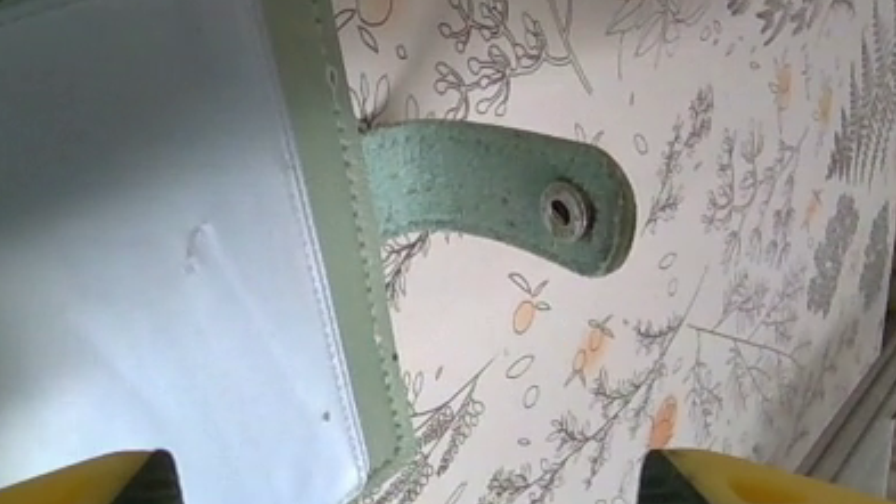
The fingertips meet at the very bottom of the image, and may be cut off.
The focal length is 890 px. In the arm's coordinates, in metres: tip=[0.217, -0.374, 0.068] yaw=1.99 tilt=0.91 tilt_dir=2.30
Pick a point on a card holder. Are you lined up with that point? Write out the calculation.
Card holder: at (112, 233)
Going straight down, the gripper lands at: (149, 375)
Offset right in the image ≈ -0.002 m
Offset up in the image ≈ 0.020 m
Image right, in the arm's axes = (cos(yaw), sin(yaw)) = (cos(1.99), sin(1.99)) = (-0.407, 0.913)
Image up, in the arm's axes = (-sin(yaw), cos(yaw)) = (-0.913, -0.407)
Move = offset right × image right + offset up × image up = -0.002 × (-0.407, 0.913) + 0.020 × (-0.913, -0.407) = (-0.017, -0.010) m
New position = tip + move = (0.217, -0.374) + (-0.017, -0.010) = (0.200, -0.384) m
Distance to move = √((-0.017)² + (-0.010)²) = 0.01972 m
Lined up (within 0.02 m)? 0.01972 < 0.02, so yes
